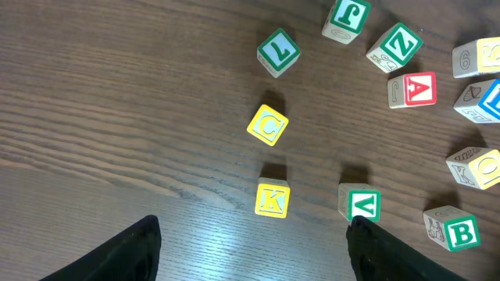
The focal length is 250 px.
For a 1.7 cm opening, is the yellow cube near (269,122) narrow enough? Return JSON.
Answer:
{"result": false}
